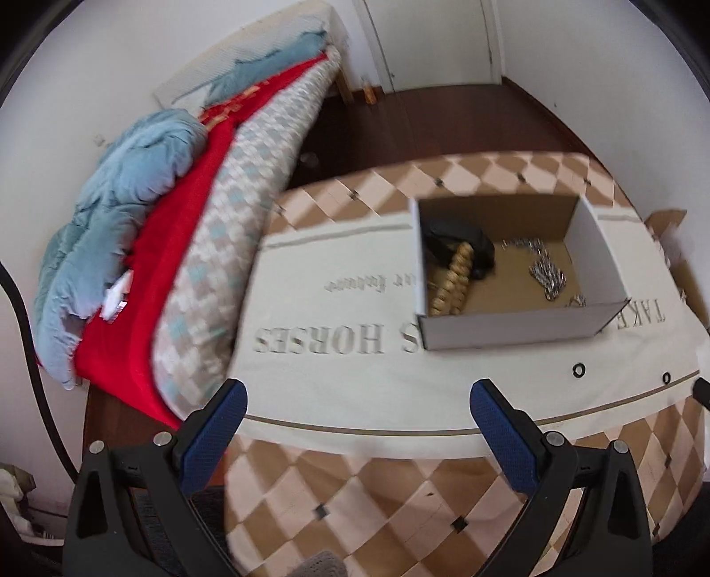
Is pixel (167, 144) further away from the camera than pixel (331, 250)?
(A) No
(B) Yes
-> (B)
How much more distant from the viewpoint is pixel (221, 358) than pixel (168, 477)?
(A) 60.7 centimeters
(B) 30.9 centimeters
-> (B)
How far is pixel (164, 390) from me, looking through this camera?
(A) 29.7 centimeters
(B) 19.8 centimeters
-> (A)
